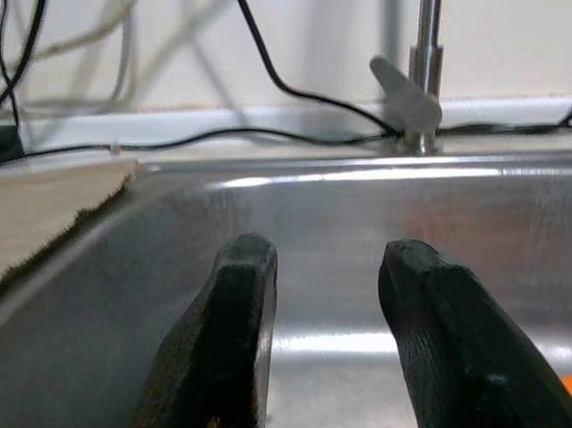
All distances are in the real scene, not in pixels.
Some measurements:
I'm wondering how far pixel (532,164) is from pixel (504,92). 12.3 cm.
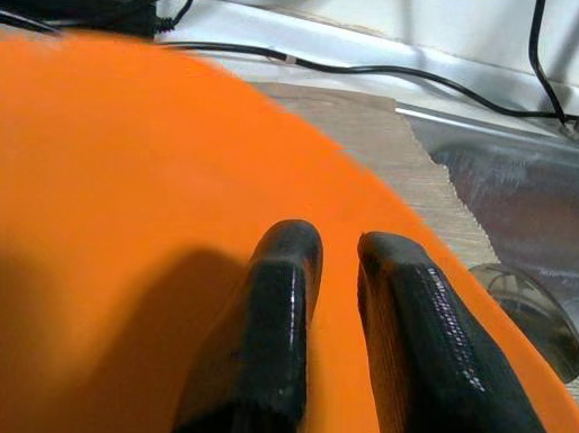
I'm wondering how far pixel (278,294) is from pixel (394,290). 1.9 cm.
